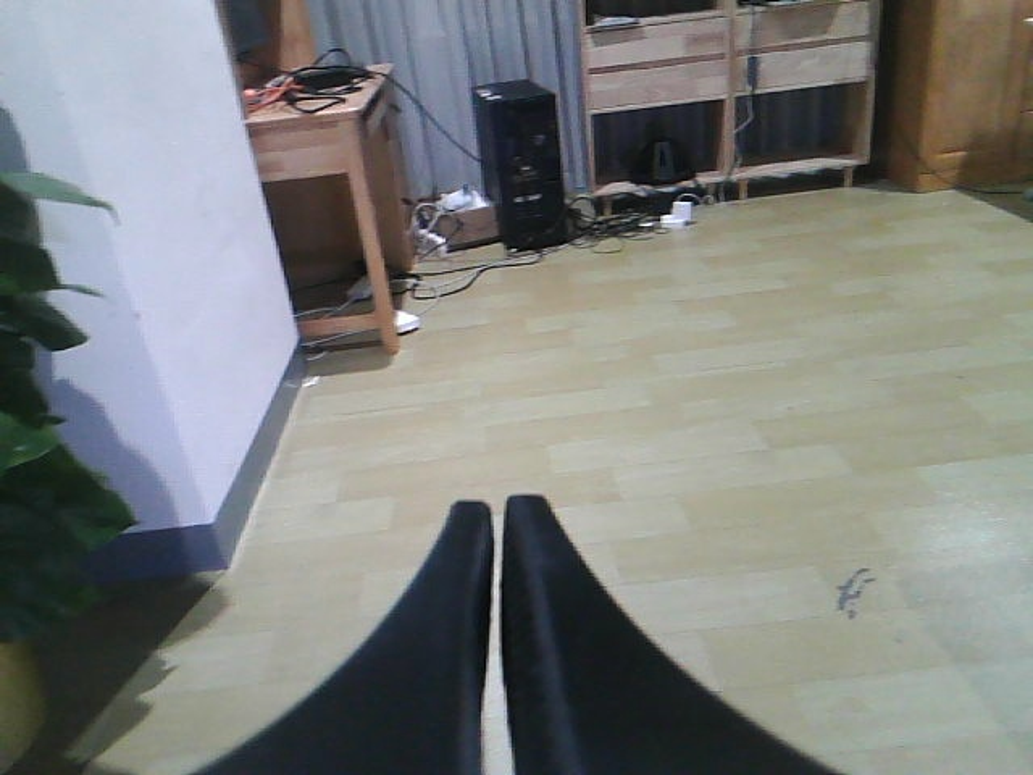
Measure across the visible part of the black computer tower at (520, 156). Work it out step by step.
Actual size ≈ 67.1 cm
Endpoints: (512, 81), (532, 249)
Apparent size = sqrt((532 - 512)^2 + (249 - 81)^2) = 169 px
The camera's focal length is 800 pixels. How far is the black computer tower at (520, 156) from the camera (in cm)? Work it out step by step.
Depth = focal length * actual size / apparent size = 800 * 67.1 / 169 = 317.6 cm
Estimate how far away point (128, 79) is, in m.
1.43
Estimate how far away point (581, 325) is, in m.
2.47
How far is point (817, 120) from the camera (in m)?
3.69
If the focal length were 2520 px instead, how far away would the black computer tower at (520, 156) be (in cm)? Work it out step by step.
Depth = focal length * actual size / apparent size = 2520 * 67.1 / 169 = 1000.5 cm
